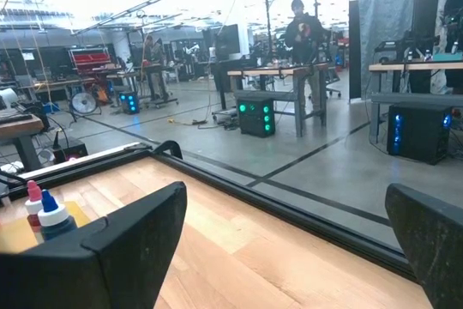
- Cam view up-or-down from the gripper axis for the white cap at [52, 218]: down
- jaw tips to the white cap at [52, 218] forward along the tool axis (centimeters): 18
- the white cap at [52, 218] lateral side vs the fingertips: left
